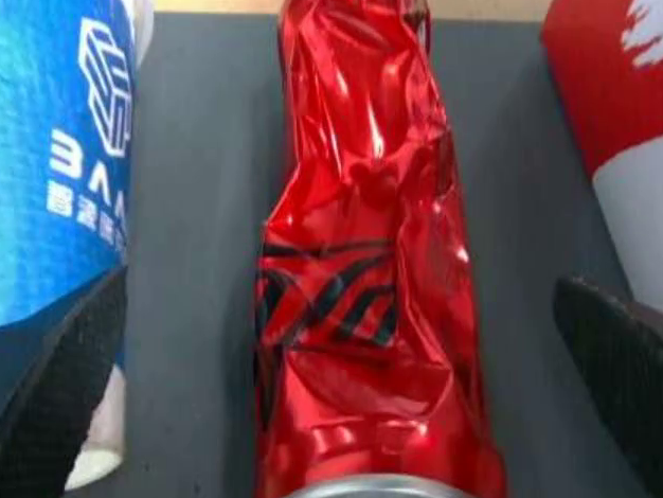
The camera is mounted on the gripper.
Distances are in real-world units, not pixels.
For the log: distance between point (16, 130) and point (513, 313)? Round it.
6 inches
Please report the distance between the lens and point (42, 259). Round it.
4 inches
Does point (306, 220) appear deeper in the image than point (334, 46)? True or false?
False
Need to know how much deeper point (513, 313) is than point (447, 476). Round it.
3 inches
